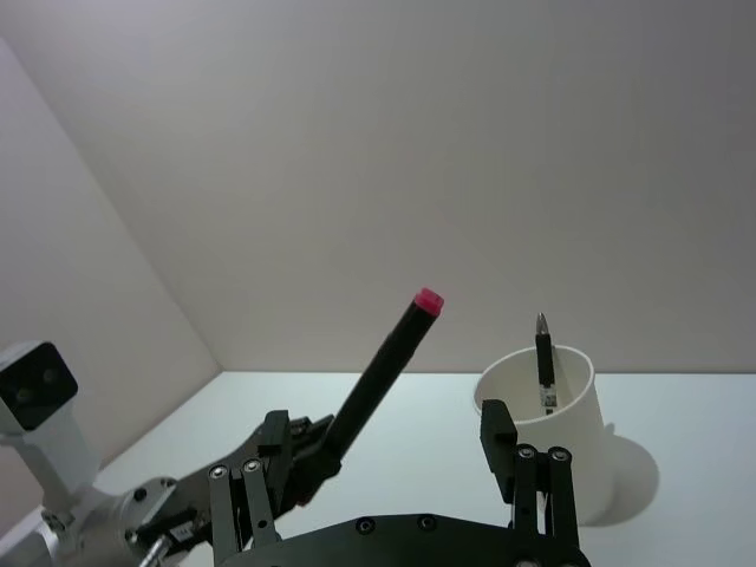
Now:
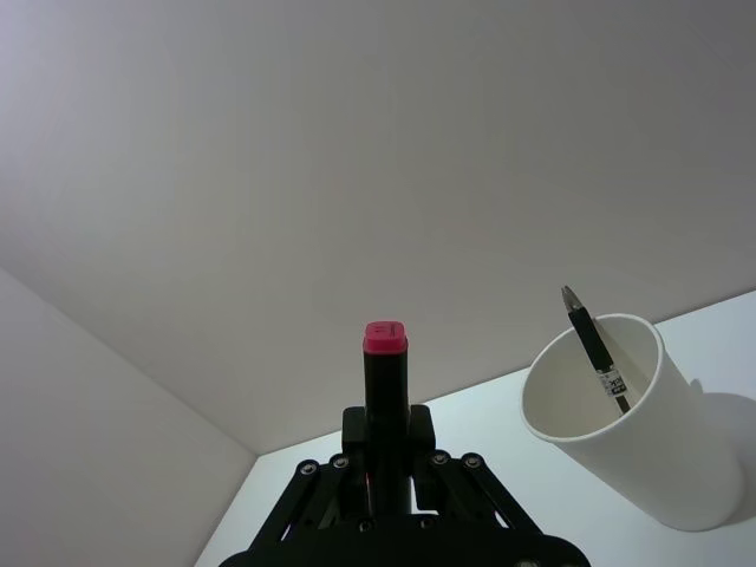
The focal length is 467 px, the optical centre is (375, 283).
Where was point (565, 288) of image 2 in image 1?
[541, 316]
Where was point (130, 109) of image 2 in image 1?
[237, 34]
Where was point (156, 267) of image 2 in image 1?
[199, 174]
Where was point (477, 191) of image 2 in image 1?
[501, 215]
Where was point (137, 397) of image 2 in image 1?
[134, 281]
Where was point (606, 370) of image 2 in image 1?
[547, 386]
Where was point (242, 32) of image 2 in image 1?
[362, 13]
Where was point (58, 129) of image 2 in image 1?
[164, 25]
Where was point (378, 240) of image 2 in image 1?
[404, 223]
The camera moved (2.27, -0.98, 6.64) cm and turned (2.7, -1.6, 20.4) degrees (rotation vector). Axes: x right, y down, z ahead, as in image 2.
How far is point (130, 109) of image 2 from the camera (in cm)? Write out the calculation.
In image 1: (237, 34)
Lens distortion: small
Corrected for the turn = (237, 34) rotated by (-2.7, 1.6, -20.4) degrees = (182, 122)
Parallax in x = 182 - 130 = 52 px
Pixels from centre = 182 - 375 = -193 px
Depth = (focal length × move right - pixels from centre × move ahead) / parallax = (467 × 2.27 - (-193) × 6.64) / 52 = (1060.09 - (-1281.52)) / 52 = 2341.61 / 52 = 45.0 cm
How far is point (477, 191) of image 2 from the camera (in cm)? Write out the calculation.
In image 1: (501, 215)
Lens distortion: small
Corrected for the turn = (501, 215) rotated by (-2.7, 1.6, -20.4) degrees = (486, 195)
Parallax in x = 486 - 477 = 9 px, too small to triangulate
Estimated depth ≈ 37.6 cm
